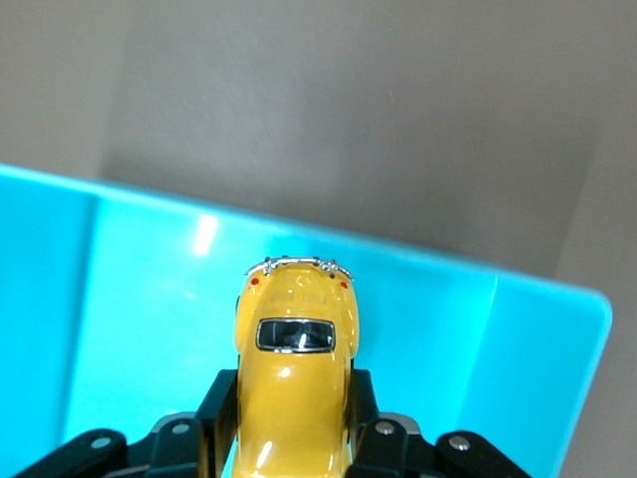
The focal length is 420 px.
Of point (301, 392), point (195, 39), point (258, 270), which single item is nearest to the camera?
point (301, 392)

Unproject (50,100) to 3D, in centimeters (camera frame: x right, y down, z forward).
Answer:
(-17.7, -9.1, 27.3)

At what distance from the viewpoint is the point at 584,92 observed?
11.62 inches

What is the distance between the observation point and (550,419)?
0.780 feet

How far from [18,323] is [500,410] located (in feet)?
1.008

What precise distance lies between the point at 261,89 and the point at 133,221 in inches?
5.01

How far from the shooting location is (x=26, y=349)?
0.254 meters

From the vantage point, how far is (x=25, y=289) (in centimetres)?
23.9

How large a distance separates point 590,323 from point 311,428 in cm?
17.3

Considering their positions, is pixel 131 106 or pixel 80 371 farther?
pixel 80 371

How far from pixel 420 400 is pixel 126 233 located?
252mm

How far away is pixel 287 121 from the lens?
0.285 metres

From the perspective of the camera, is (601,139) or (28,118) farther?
(601,139)

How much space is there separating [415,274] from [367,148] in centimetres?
9.8

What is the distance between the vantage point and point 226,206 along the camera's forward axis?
0.956 feet

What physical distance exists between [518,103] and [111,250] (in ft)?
1.002

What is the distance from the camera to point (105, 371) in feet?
1.009

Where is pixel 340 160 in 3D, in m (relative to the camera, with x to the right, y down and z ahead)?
(0.015, -0.055, 0.292)

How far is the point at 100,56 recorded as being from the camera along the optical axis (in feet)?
0.889

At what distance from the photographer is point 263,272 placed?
0.164m

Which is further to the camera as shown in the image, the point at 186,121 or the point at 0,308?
the point at 186,121

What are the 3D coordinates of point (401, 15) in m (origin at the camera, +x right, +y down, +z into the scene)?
(0.056, -0.151, 0.279)

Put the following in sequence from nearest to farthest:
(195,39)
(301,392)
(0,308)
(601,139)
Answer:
(301,392) → (0,308) → (195,39) → (601,139)
